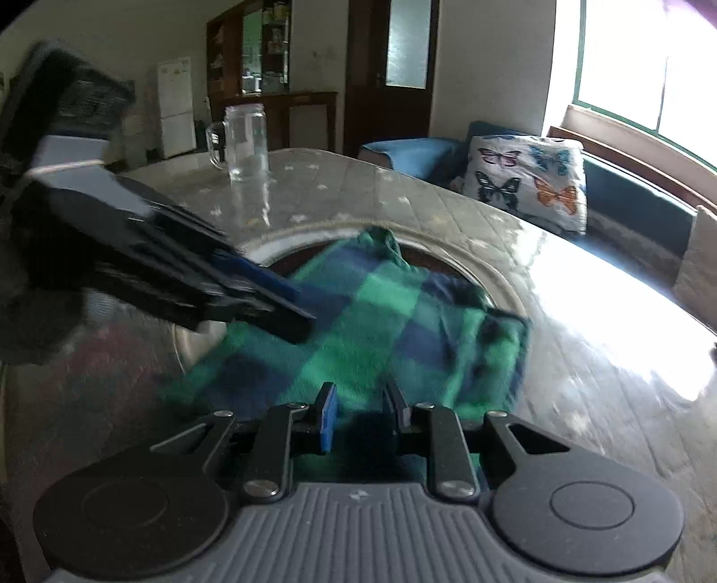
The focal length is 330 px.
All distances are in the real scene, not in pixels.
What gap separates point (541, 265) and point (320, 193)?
1.126ft

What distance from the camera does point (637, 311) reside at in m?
0.303

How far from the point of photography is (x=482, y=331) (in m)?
0.219

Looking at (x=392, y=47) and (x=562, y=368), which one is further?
(x=392, y=47)

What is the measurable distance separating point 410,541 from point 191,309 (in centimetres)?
11.0

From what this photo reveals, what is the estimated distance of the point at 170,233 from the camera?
0.169 metres

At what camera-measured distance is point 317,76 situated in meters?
2.447

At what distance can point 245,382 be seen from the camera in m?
0.155

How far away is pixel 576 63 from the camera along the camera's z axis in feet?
4.891

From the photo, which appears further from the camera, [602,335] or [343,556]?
[602,335]

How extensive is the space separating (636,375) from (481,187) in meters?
1.348

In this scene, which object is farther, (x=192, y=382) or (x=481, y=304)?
(x=481, y=304)

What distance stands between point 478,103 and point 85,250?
7.187 ft

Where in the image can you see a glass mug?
(244, 141)

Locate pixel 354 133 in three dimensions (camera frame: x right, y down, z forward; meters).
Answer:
(-0.033, -1.522, 2.589)

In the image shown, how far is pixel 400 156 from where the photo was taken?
4.656ft

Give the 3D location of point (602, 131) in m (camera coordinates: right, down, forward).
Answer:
(1.665, -1.225, 1.574)

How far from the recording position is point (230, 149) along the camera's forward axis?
0.546 metres
